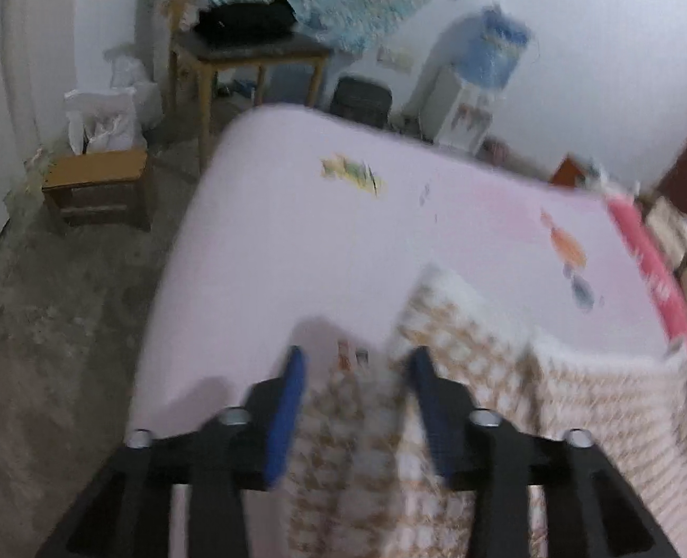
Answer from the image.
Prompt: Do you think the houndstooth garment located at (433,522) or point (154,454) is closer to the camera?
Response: point (154,454)

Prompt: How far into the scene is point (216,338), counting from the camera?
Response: 17.2 cm

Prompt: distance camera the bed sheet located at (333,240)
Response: 23.6 cm

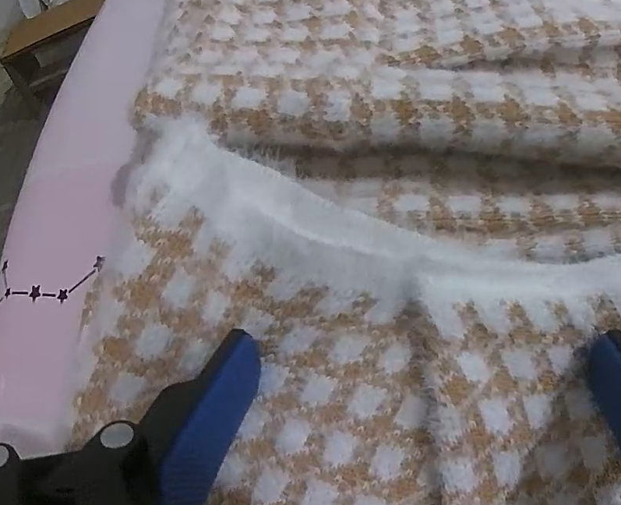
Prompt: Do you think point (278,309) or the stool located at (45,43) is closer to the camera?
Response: point (278,309)

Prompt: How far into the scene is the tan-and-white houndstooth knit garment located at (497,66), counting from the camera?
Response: 12.5 cm

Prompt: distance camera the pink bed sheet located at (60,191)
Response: 17.4 cm

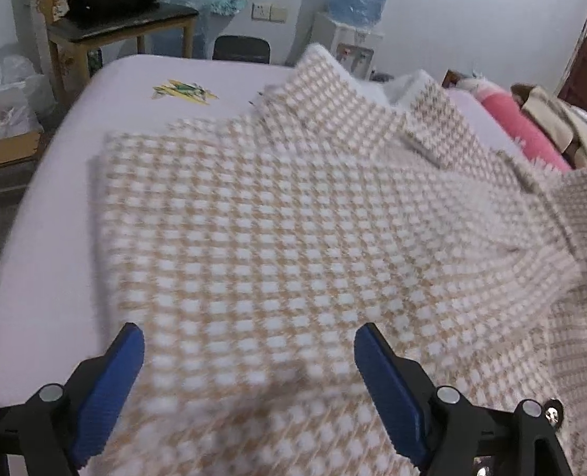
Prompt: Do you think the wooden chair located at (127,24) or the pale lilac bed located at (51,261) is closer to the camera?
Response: the pale lilac bed

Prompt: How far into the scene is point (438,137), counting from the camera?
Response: 32.2 cm

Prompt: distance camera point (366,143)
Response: 27.8 cm

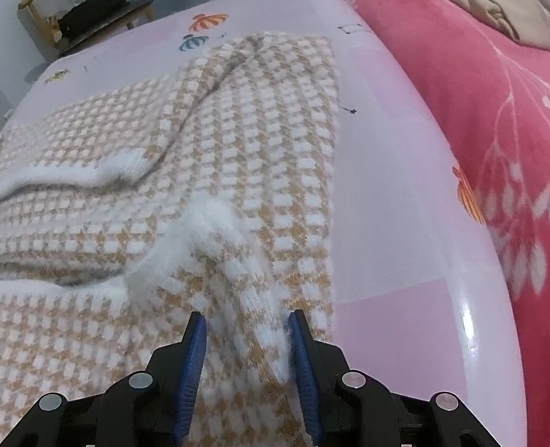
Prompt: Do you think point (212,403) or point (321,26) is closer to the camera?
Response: point (212,403)

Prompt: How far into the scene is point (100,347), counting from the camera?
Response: 12.6 cm

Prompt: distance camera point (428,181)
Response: 15.3 cm

